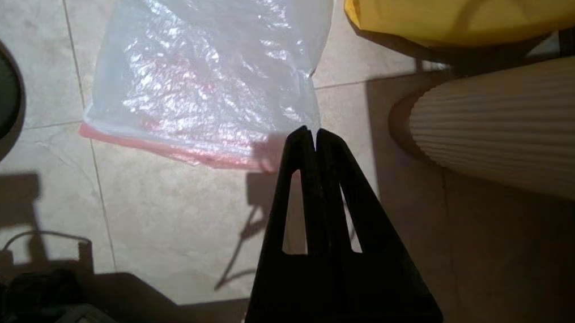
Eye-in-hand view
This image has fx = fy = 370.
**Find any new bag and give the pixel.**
[218, 46]

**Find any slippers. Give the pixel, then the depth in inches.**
Not in frame.

